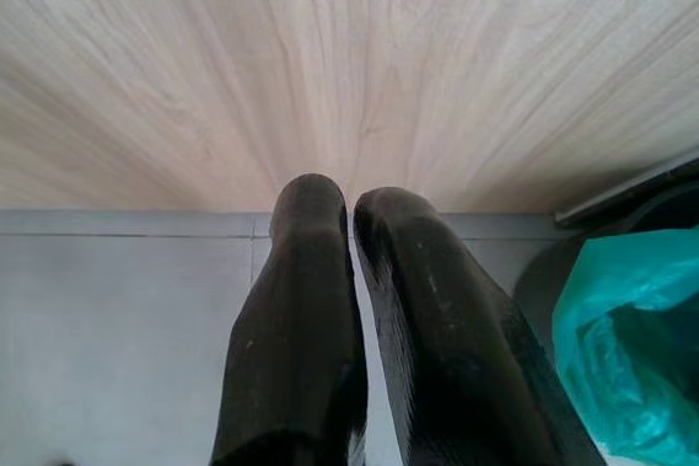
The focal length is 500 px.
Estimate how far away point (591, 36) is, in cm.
23.5
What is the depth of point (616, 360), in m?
0.373
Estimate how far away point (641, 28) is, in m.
0.228
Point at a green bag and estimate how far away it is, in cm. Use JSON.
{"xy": [616, 295], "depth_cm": 37.9}
